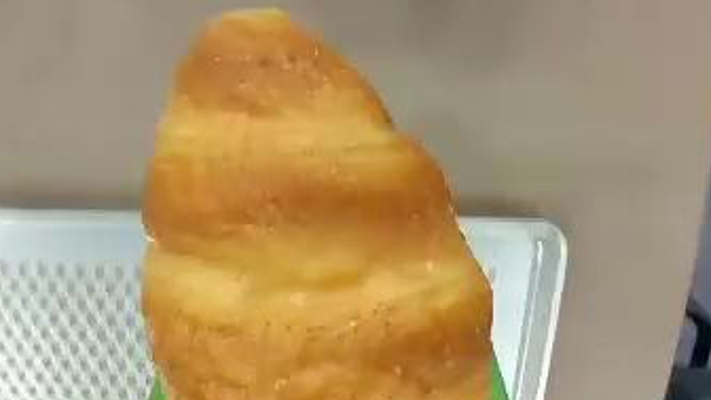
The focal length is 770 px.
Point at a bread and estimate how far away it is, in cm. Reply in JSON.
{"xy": [316, 299], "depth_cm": 9.8}
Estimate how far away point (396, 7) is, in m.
0.306
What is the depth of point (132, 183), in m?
0.304
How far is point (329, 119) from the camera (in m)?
0.104
